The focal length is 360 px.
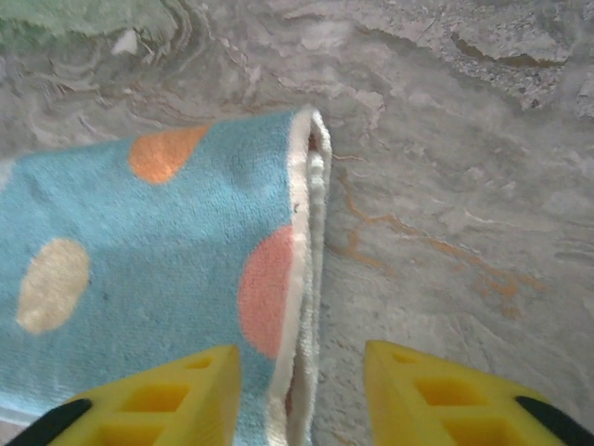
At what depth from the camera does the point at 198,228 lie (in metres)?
0.139

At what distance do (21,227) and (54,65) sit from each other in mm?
130

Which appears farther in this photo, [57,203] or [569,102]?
[57,203]

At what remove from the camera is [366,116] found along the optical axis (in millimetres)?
145

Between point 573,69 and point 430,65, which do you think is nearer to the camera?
point 573,69

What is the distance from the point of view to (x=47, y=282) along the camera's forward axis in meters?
0.168

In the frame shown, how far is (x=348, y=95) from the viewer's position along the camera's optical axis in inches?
5.93

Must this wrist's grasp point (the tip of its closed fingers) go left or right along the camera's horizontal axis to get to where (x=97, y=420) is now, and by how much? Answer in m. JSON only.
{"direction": "left", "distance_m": 0.034}

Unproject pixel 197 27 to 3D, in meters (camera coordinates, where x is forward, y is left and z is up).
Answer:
(0.199, 0.056, 0.108)

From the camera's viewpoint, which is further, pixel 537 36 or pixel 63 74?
pixel 63 74

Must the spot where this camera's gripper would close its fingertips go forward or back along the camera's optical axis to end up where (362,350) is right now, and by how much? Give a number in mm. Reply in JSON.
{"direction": "forward", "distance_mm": 29}

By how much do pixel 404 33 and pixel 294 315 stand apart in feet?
0.396

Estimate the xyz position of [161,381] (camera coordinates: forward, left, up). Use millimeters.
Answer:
(72, 27, -32)

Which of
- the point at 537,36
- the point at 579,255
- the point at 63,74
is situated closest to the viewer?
the point at 579,255

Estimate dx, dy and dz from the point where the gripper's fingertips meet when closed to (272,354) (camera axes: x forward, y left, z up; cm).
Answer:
(1.7, 0.9, -0.5)

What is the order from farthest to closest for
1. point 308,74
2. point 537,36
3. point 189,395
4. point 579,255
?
point 308,74 > point 537,36 > point 579,255 > point 189,395

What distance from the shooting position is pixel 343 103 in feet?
0.493

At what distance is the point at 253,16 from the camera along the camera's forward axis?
7.26 inches

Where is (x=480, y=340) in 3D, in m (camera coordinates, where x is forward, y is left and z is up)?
(0.110, -0.055, -0.036)

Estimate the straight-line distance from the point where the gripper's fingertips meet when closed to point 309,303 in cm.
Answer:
2.7

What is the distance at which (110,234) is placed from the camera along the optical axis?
6.25 inches

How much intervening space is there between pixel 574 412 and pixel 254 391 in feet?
0.289

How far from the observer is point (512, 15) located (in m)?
0.133

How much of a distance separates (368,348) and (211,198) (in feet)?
0.261

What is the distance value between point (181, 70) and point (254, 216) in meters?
0.115

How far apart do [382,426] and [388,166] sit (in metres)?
0.089

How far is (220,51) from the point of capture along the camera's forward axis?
7.35 inches
